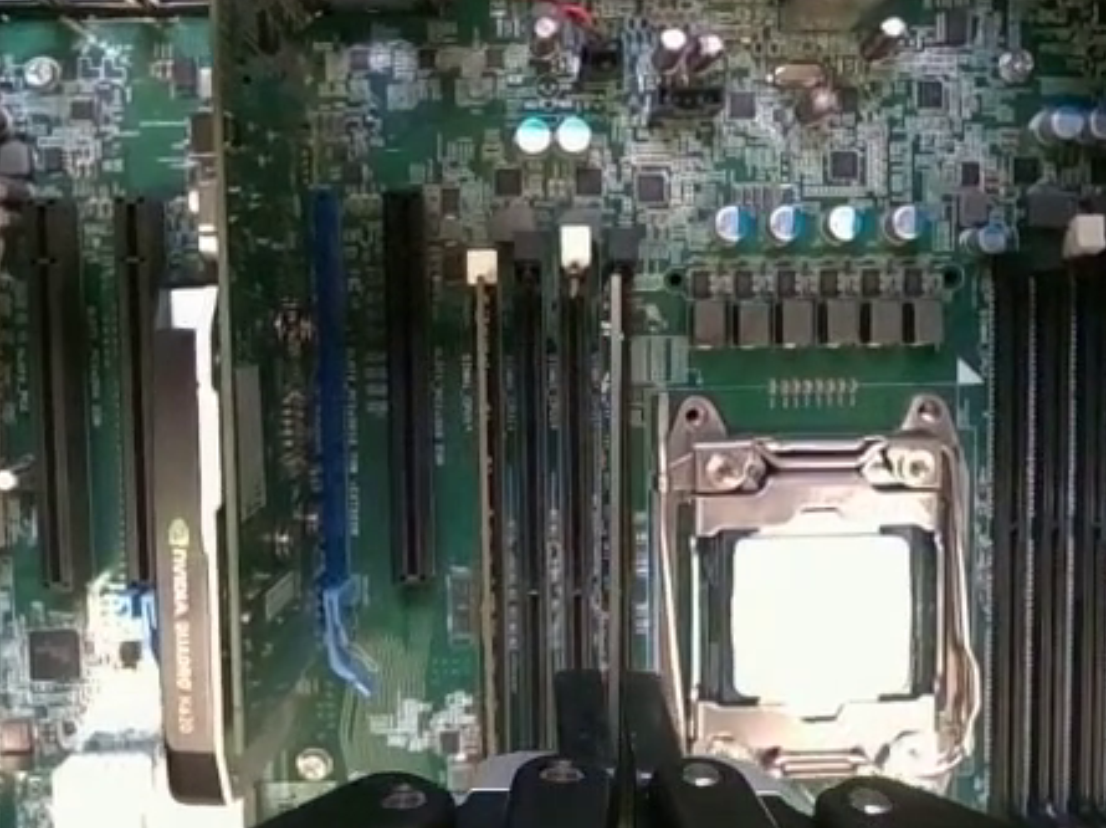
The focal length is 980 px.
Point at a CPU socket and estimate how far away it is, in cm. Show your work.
Pixel: (821, 662)
Edges: (664, 593), (968, 593)
Span in the image = 968 - 664 = 304 px
True span: about 7.3 cm
Depth = focal length * true span / span in the image = 980 * 7.3 / 304 = 23.5 cm
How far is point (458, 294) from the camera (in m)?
0.231
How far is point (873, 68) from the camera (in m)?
0.231
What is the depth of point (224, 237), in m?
0.160
